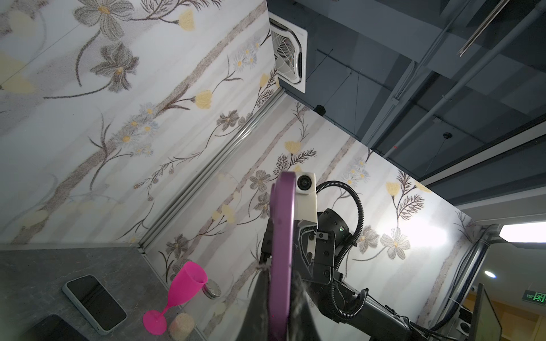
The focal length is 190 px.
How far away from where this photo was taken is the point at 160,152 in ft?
2.194

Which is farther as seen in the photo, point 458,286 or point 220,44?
point 458,286

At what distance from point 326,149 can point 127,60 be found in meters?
0.756

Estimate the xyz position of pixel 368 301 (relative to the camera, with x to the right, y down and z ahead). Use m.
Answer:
(0.164, 0.230, 0.350)

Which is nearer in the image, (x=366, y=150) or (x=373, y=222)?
(x=373, y=222)

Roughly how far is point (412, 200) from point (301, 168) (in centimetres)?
47.8

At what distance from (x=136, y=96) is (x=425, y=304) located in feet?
3.664

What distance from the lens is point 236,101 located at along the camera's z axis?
2.717 ft

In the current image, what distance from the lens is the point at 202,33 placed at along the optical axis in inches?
21.82

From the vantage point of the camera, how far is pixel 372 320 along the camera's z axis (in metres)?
0.345

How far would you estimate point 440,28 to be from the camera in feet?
5.235

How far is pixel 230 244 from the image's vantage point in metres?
0.806

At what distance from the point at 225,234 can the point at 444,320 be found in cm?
82.6

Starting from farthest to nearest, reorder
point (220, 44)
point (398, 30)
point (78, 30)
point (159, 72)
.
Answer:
1. point (398, 30)
2. point (220, 44)
3. point (159, 72)
4. point (78, 30)

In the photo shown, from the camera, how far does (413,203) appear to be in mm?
793

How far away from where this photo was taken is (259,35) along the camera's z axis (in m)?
0.729

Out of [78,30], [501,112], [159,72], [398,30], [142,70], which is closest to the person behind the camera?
[78,30]

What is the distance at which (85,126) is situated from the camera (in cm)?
45.7

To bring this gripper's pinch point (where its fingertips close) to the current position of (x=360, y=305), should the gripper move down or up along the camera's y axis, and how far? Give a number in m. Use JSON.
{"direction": "down", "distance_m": 0.172}

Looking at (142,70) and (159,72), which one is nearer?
(142,70)

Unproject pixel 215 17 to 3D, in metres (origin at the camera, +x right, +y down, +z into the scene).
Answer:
(-0.188, -0.414, 0.559)

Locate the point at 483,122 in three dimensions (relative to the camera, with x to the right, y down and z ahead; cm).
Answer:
(258.3, -54.9, 241.3)

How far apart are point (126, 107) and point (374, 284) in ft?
3.175

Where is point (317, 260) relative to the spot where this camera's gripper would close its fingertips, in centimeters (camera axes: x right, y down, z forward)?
(5.1, 6.2, 15.6)

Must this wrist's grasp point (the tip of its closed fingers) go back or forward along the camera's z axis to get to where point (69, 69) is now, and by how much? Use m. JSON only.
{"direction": "forward", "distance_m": 0.291}

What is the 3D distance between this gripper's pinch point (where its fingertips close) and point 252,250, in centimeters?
75.5

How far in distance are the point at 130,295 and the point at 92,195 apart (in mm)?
297
